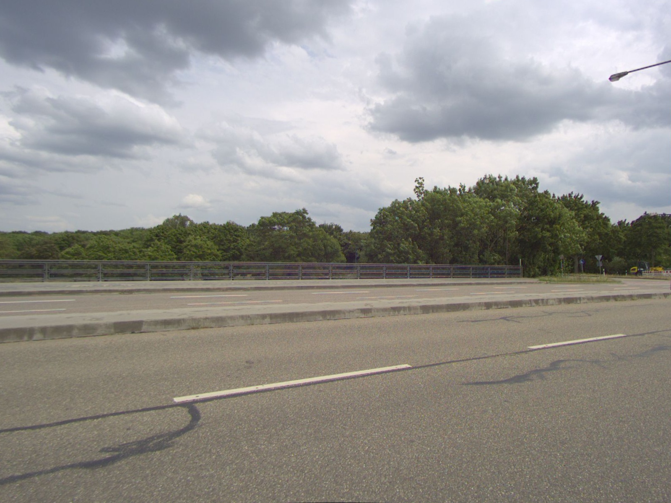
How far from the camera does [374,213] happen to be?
36.1 m

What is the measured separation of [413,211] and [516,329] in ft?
97.7

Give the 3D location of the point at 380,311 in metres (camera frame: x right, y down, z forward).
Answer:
(1.04, 1.35, 9.64)

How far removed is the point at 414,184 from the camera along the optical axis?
59098 mm

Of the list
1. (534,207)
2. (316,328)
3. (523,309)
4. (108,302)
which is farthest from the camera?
(534,207)

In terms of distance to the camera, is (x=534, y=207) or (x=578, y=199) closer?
(x=534, y=207)

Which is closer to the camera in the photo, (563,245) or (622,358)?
(622,358)

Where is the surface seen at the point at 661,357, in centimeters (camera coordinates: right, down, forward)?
(497, 155, 622)

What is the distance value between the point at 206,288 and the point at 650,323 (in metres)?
16.7

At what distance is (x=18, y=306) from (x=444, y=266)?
31350 millimetres

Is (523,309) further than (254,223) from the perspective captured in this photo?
No

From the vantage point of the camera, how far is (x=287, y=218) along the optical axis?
2974 inches

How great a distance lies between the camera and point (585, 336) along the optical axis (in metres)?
7.75

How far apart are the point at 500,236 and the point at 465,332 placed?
111ft

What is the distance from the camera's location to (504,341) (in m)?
7.15

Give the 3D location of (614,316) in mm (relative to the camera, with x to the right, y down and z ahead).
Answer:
(6952, 1568, 10204)

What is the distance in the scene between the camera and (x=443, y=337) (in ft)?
24.3

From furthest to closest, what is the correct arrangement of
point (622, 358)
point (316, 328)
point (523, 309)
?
point (523, 309) > point (316, 328) > point (622, 358)

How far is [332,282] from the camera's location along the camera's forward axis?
75.0 ft

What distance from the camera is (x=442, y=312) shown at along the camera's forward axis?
1007 centimetres

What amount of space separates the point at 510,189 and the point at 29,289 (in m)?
35.7

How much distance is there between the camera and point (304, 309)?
8.83m

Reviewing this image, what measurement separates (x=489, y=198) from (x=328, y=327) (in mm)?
32158
